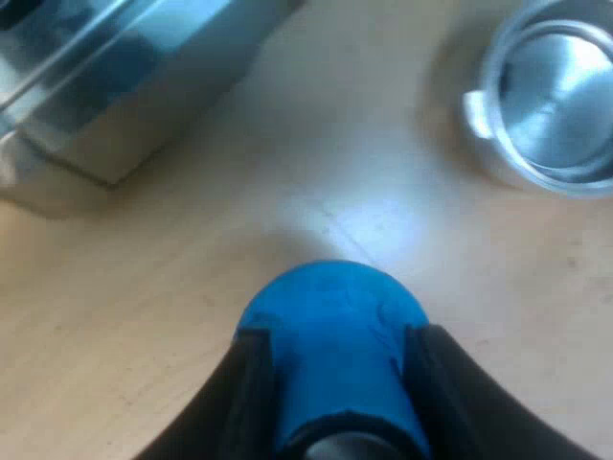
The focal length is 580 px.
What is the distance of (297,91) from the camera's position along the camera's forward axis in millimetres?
199

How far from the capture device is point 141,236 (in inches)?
7.75

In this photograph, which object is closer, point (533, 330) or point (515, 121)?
point (515, 121)

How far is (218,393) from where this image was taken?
0.09m

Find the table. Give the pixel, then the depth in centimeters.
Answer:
(144, 316), 19.9 centimeters

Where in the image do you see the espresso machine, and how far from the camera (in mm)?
[115,86], 141 mm

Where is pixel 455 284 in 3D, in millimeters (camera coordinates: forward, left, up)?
(210, -51, -14)

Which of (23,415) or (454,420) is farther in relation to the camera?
(23,415)

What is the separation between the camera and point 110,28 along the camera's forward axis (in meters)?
0.14

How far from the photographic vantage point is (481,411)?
0.08 meters

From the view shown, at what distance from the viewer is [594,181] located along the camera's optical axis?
183 millimetres

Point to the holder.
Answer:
(554, 97)

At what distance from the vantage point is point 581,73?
0.627 ft

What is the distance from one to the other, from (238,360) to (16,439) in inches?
5.39

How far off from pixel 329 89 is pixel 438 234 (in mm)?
64

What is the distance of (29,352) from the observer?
0.20 meters

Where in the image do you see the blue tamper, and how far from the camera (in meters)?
(330, 302), 0.122 meters

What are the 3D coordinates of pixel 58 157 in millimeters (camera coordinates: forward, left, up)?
(146, 64, 22)

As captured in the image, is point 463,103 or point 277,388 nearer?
point 277,388

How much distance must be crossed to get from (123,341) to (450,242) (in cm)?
11.9

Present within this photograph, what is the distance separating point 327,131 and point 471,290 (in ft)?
0.25
